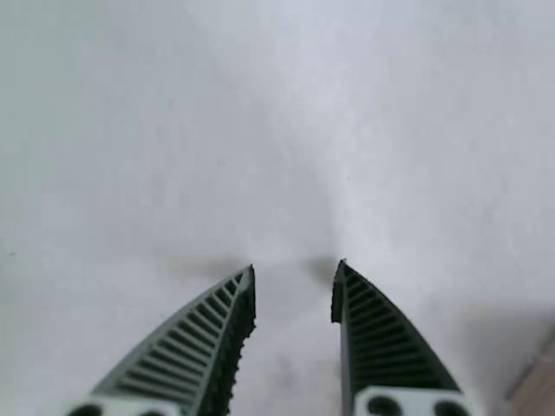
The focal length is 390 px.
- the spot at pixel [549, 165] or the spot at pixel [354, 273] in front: The spot at pixel [354, 273].
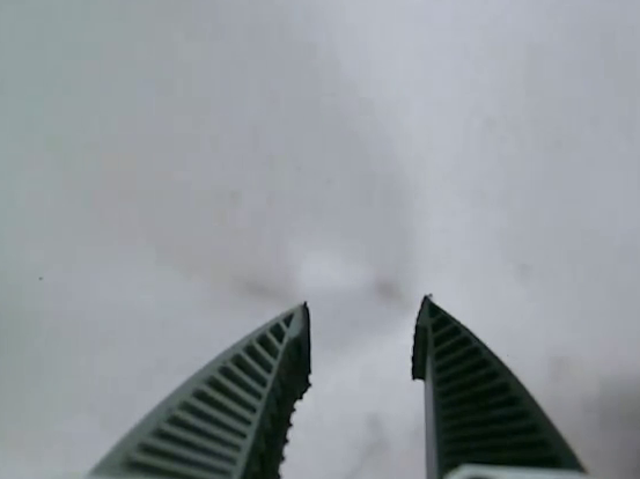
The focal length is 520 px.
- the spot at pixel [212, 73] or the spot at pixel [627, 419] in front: The spot at pixel [212, 73].
